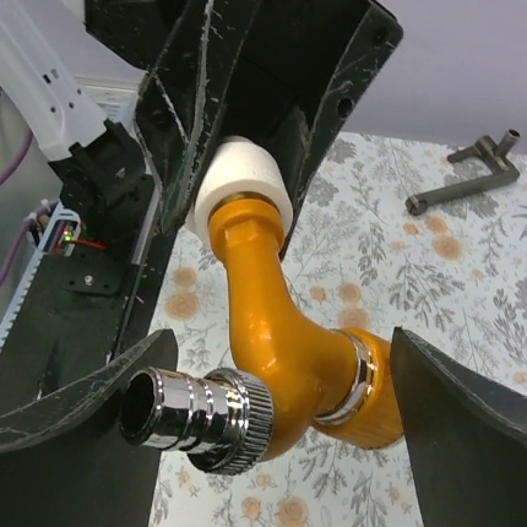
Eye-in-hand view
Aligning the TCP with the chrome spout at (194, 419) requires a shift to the left.
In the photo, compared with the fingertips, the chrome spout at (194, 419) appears lower.
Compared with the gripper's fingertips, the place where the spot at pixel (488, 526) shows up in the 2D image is lower.
